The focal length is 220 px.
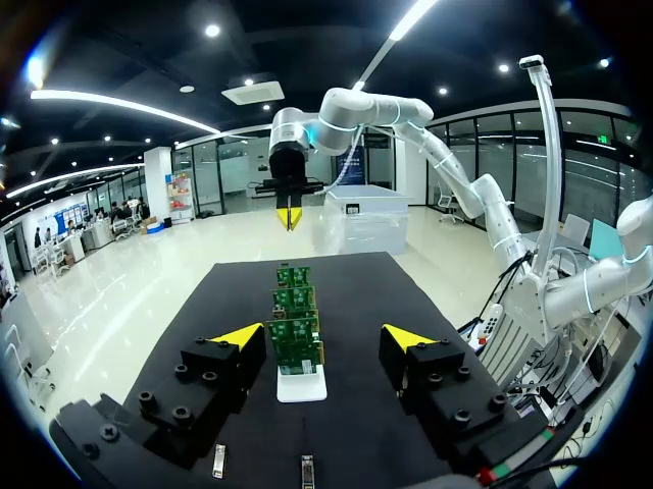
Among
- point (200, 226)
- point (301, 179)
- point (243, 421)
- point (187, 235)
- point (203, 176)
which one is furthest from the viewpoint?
point (203, 176)

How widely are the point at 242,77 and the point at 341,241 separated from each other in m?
2.958

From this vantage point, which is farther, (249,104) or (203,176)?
(203,176)

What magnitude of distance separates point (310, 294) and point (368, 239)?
2.276 metres

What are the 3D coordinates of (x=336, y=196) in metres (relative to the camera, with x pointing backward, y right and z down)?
(-2.581, 0.092, -0.636)

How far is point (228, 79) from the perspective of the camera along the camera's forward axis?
2.287 metres

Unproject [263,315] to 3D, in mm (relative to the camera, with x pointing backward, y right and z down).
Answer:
(-491, -158, 165)

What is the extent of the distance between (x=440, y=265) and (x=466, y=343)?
90.20 inches

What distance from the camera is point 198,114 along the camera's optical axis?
3.299m

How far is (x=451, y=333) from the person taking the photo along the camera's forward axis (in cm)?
38.8

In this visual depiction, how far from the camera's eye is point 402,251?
8.875 feet

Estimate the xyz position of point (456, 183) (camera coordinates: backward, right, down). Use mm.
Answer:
(-645, 456, -229)

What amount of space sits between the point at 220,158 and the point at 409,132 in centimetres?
565.4

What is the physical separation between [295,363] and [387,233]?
2.444 meters

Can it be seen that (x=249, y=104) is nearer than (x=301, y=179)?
No

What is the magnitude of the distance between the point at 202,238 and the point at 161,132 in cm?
317.3

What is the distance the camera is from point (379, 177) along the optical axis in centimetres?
519.8

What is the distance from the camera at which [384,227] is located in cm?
254.4

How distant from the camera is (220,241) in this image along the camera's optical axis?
3.402 m

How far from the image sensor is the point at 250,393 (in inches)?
11.00

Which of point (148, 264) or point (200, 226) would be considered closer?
point (148, 264)

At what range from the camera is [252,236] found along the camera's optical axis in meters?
3.545

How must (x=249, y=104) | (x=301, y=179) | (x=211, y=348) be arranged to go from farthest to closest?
(x=249, y=104)
(x=301, y=179)
(x=211, y=348)
